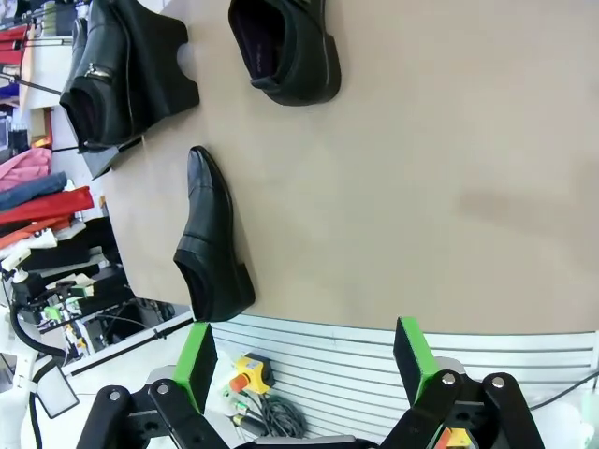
Which is nearest the camera out of point (244, 232) and point (41, 34)? Reply in plain English. Answer: Point (244, 232), by the look of it.
Say the depth of point (36, 225). Reply in plain English. Answer: The depth is 56.8in.
From point (441, 70), how far is point (36, 225)? Reply in plain English. Answer: I'd say 76.0in.
distance camera point (43, 195)
Reply in plain English. Answer: Maybe 59.5in.
Now find how far point (244, 232) is from point (41, 34). Reply in plain English. Answer: Roughly 136.8in.
Depth reading at point (583, 252)? Reply in plain English. Answer: Approximately 9.3in.
Depth to point (412, 134), please. Reply in plain English. Answer: 12.6in, roughly.
depth of point (441, 70)
Reply in plain English. Answer: The camera is 11.1in from point (441, 70).
